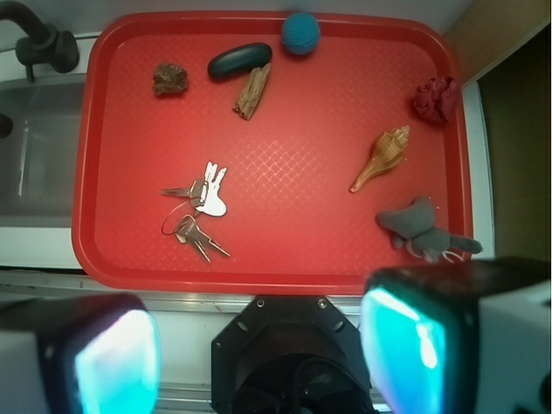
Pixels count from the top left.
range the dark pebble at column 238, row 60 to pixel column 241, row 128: 72mm
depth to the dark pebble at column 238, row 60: 301mm
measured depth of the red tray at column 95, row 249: 299mm
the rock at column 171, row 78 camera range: 301mm
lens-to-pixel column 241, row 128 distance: 313mm
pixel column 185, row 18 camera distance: 307mm
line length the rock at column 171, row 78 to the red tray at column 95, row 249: 201mm
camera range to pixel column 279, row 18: 308mm
